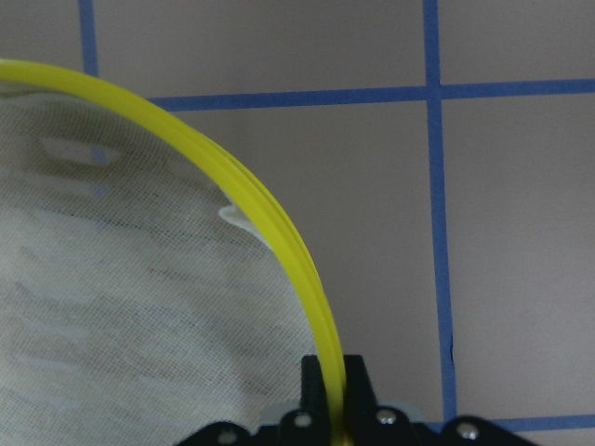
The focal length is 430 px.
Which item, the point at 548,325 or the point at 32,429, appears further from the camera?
the point at 548,325

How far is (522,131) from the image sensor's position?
0.974 ft

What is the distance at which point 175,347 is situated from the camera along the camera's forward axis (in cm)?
15.9

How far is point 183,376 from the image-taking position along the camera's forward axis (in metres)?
0.160

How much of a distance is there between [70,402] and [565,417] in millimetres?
321

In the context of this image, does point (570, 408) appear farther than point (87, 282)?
Yes

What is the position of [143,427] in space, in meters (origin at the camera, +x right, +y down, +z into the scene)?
(-0.061, 0.080, 0.165)

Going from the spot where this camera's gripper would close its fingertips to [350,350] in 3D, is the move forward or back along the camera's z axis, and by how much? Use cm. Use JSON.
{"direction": "forward", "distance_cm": 14.5}

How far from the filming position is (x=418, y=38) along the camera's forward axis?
0.294 m

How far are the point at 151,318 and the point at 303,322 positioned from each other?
0.191ft

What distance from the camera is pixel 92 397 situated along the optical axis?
16.6cm

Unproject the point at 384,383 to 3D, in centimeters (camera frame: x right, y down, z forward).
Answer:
(5.8, 11.6, 30.6)

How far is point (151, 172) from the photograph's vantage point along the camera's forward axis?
0.147 m

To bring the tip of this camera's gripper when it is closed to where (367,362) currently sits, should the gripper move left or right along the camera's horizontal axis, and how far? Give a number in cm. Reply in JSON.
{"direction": "right", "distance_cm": 3.5}

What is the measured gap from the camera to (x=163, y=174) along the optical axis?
5.76 inches

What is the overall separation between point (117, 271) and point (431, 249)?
0.213 meters

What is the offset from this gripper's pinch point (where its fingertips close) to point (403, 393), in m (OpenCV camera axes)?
(0.061, 0.064, 0.146)

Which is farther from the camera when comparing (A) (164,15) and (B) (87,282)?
(A) (164,15)

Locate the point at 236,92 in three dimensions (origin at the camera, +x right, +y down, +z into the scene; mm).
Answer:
(-46, -88, 296)

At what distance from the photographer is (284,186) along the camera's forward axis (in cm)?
29.7

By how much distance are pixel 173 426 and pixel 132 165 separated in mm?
98

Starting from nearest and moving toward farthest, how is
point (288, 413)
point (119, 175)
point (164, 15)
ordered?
point (288, 413) → point (119, 175) → point (164, 15)

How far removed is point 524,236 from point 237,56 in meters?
0.236

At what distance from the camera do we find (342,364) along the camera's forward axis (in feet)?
0.455

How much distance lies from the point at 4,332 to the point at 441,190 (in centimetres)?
25.8

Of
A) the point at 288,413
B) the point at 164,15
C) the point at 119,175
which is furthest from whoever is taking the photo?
the point at 164,15

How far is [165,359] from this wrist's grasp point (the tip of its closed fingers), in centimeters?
6.3
